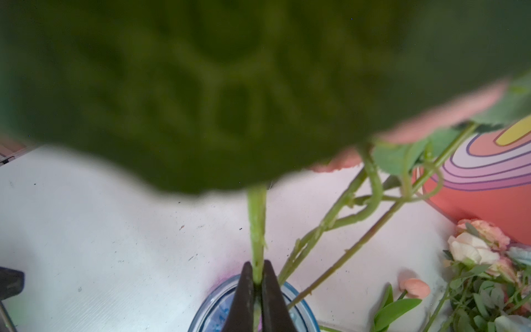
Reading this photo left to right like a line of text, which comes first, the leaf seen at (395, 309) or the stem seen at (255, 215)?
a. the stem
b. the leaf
a. the stem
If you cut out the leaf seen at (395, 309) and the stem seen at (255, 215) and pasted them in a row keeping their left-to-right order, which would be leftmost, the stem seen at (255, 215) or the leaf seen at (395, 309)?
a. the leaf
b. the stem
b. the stem
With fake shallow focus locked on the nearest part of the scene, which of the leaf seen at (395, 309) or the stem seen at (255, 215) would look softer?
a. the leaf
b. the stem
a. the leaf
